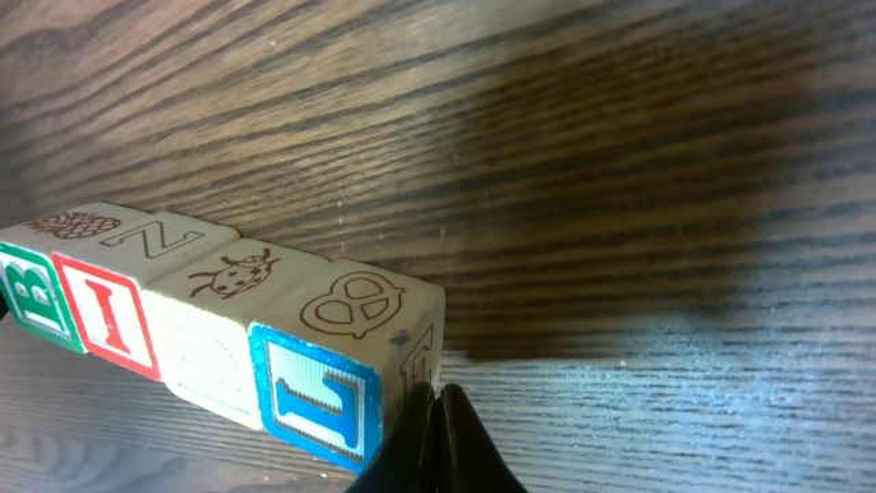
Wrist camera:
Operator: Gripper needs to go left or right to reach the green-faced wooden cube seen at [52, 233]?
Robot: left
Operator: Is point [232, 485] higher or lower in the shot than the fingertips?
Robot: lower
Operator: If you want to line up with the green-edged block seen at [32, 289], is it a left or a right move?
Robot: left
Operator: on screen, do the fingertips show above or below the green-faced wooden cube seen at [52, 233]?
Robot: below
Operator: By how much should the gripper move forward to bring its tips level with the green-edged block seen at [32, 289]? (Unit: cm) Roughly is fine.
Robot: 3 centimeters
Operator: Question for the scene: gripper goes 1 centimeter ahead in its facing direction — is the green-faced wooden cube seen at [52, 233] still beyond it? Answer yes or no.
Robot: yes
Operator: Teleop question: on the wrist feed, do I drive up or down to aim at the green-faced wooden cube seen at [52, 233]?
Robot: up
